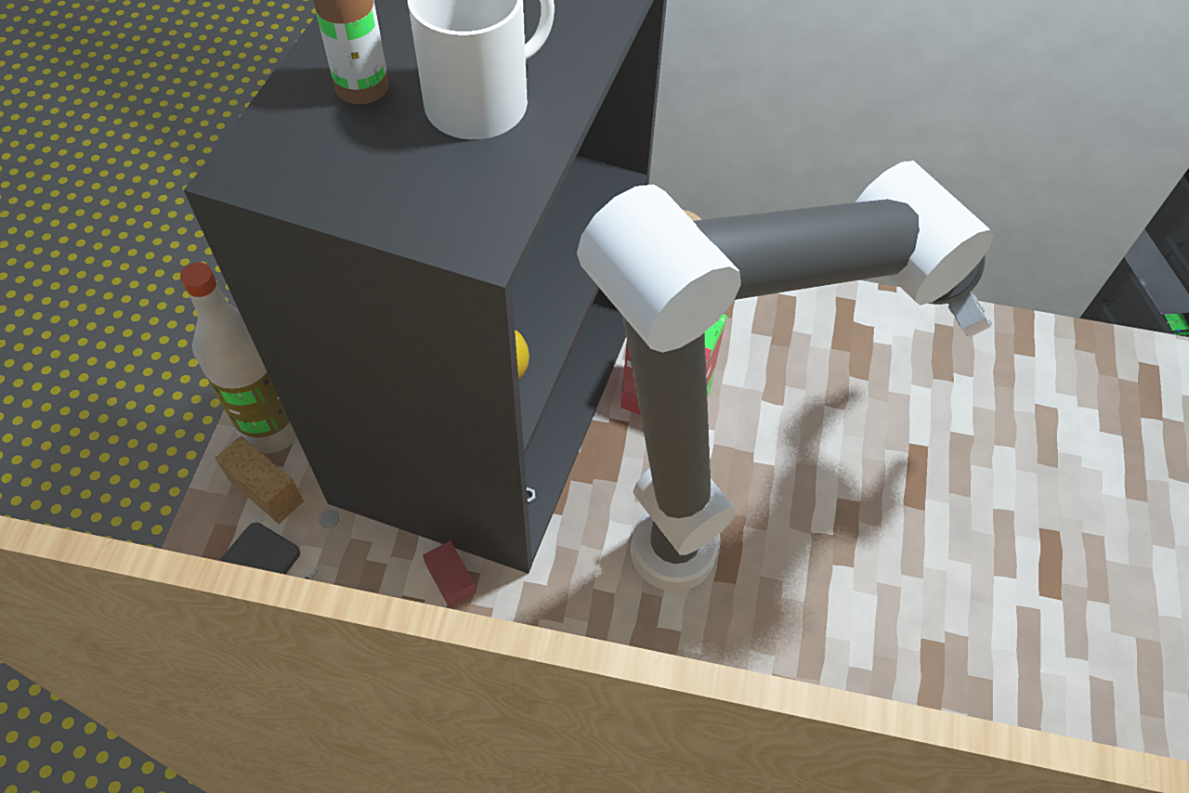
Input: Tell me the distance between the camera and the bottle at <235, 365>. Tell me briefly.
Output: 43.0 inches.
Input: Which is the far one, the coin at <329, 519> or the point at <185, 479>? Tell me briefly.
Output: The point at <185, 479> is deeper.
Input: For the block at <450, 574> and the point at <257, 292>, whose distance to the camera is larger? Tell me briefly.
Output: The more distant is the block at <450, 574>.
